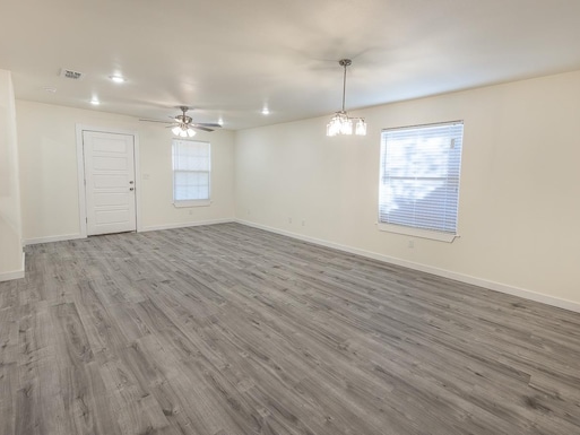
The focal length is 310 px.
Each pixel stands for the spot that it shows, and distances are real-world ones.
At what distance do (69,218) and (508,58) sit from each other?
6.99 metres

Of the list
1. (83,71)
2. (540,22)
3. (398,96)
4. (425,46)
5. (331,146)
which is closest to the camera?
(540,22)

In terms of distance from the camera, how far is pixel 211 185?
7914 mm

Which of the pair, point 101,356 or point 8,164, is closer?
point 101,356

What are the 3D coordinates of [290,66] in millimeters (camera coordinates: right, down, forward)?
(-9, -1582, 3231)

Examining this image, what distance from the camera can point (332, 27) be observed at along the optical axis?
7.95 feet

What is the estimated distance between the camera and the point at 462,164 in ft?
13.6

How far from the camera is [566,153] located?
134 inches

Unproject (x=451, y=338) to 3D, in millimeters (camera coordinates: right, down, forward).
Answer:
(1395, 1051, 2768)

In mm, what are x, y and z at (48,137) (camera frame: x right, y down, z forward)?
(-4343, -1438, 5301)

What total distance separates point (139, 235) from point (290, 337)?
16.3ft

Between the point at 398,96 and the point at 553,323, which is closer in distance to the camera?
the point at 553,323

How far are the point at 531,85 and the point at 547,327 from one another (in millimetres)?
2577

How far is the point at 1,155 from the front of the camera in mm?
3463

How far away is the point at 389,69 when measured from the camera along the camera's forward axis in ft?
10.9

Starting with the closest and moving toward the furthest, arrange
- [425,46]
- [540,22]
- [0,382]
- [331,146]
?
[0,382], [540,22], [425,46], [331,146]

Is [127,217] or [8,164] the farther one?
[127,217]

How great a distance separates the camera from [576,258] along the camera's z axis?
3433 mm

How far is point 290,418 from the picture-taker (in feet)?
5.80

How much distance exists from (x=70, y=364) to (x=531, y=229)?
4.68m

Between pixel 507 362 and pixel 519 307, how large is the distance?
1.33m

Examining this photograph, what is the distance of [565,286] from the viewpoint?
139 inches

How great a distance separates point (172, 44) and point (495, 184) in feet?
12.8
